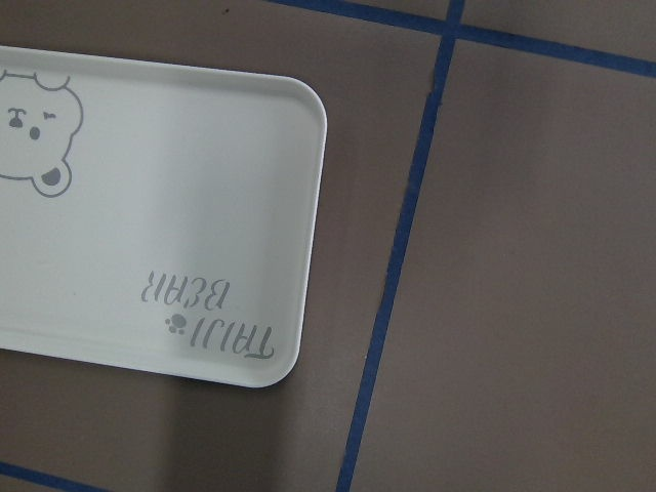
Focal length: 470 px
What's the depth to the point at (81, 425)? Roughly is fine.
14 inches
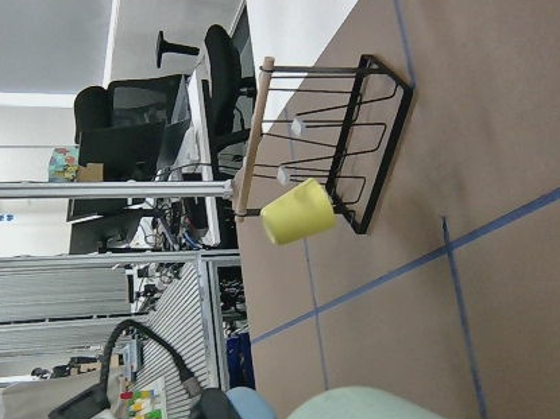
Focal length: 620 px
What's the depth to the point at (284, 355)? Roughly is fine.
49 inches
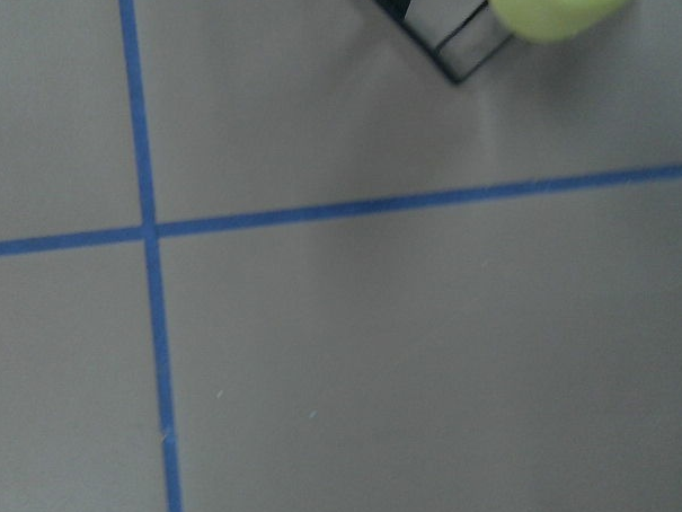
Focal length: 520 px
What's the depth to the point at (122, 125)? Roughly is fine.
14 inches
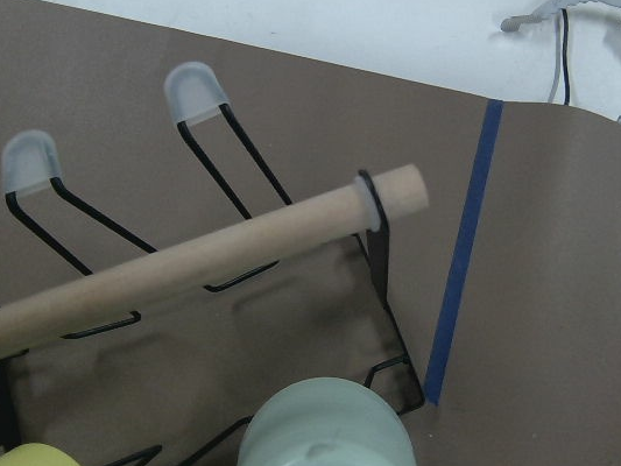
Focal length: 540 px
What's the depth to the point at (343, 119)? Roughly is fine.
14 inches
